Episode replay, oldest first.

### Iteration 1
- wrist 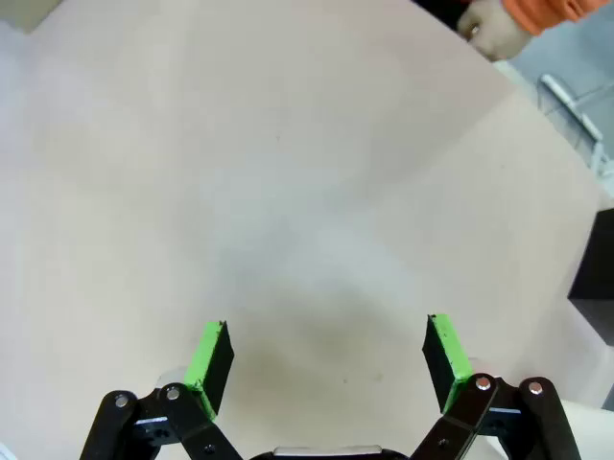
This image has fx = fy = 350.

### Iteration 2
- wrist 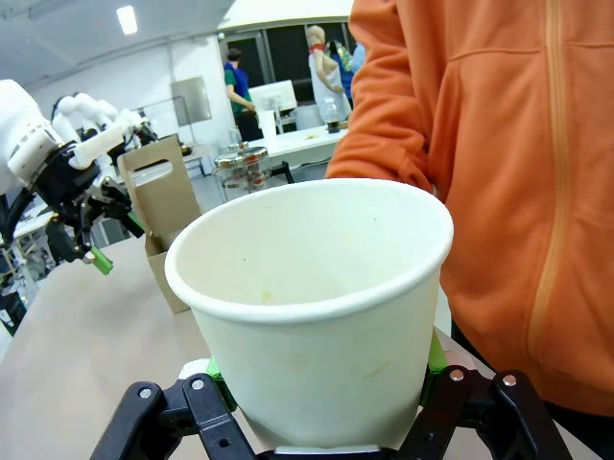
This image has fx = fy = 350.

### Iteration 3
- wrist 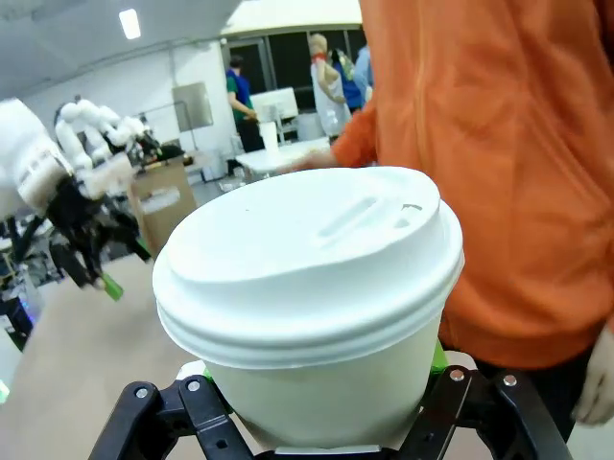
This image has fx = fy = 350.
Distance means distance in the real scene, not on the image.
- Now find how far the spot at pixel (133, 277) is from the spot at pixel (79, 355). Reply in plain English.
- Going straight from the spot at pixel (79, 355) to the spot at pixel (133, 277) covers 261 millimeters.
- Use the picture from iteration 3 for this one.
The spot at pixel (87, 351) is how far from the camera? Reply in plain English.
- The distance from the camera to the spot at pixel (87, 351) is 469 millimeters.
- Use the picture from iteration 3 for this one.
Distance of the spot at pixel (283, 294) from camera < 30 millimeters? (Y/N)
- N
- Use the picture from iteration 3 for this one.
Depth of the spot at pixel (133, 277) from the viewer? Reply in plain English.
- In camera coordinates, the spot at pixel (133, 277) has a depth of 697 millimeters.
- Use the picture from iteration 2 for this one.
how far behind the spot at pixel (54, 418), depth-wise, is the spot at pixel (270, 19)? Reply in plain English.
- The front-to-back separation from the spot at pixel (54, 418) back to the spot at pixel (270, 19) is 5238 millimeters.
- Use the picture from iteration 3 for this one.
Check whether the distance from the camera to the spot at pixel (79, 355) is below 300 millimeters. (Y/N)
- N
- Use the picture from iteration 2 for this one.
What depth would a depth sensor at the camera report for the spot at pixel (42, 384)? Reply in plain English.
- The spot at pixel (42, 384) lies at roughly 341 millimeters from the camera.
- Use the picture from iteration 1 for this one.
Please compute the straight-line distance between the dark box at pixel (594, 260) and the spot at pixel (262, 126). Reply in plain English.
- Taking depth into account, the dark box at pixel (594, 260) and the spot at pixel (262, 126) are 341 millimeters apart.
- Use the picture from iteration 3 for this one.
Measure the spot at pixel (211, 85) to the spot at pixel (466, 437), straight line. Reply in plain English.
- Measured in 3D, the distance from the spot at pixel (211, 85) to the spot at pixel (466, 437) is 6505 millimeters.
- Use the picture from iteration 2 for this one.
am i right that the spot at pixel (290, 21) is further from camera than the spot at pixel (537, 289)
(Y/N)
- Y
